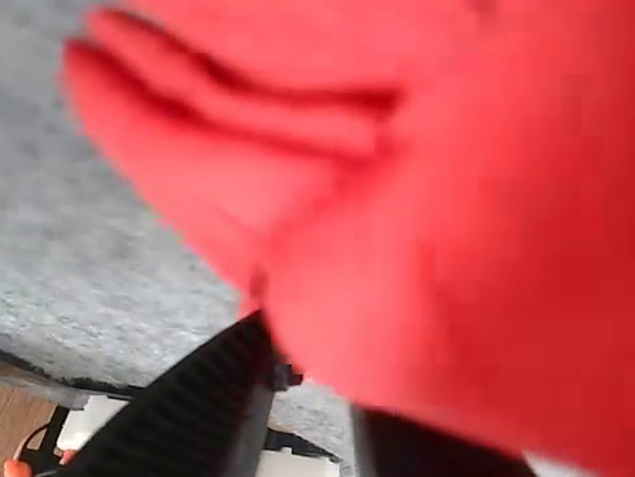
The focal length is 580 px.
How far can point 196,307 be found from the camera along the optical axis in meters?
0.124

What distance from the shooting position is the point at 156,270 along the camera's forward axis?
110mm

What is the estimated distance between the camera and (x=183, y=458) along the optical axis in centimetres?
8.7

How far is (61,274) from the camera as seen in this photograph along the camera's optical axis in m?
0.123

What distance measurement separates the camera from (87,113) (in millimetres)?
72

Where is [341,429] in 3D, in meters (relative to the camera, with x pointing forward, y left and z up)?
(0.194, -0.008, -0.063)

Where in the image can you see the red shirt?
[502, 169]

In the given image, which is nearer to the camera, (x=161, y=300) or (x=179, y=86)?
(x=179, y=86)

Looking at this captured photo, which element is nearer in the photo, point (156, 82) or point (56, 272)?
point (156, 82)

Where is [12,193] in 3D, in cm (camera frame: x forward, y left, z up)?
(9.6, 4.8, 0.7)

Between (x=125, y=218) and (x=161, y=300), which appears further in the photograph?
(x=161, y=300)

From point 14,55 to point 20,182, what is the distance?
0.031 metres

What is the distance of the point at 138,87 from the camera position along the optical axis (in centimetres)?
6.8

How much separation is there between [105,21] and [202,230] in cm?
3.6

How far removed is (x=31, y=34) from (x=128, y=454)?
0.057 metres

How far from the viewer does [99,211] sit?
0.309 feet

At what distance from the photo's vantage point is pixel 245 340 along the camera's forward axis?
0.111m
